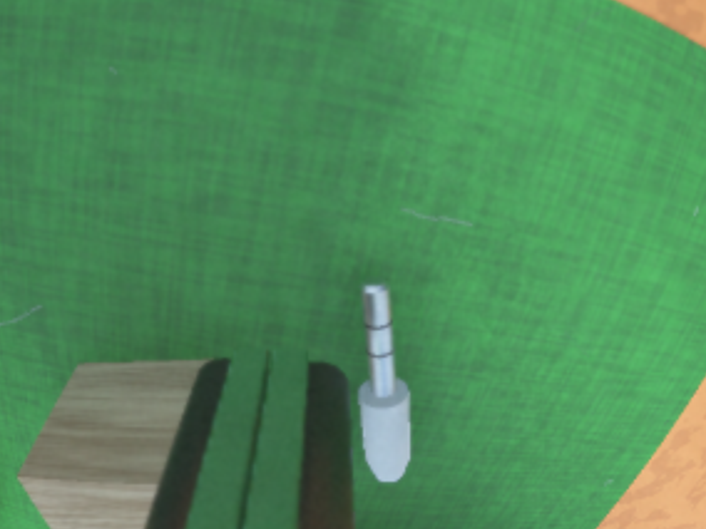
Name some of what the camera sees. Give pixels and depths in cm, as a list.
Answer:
- cube (108, 458): 9.1 cm
- plug (384, 396): 11.8 cm

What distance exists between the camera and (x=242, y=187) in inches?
4.07

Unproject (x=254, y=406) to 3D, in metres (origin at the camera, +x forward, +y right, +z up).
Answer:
(0.078, -0.015, -0.022)

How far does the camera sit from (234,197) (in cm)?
10.4

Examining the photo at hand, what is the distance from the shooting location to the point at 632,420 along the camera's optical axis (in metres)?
0.143

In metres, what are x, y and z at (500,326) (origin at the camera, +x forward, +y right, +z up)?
(0.123, 0.036, -0.015)

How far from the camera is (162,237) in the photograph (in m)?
0.107

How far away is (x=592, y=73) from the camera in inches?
3.80

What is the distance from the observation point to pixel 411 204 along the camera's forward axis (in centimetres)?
10.7

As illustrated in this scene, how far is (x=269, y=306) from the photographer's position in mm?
116

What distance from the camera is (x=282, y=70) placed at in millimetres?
94
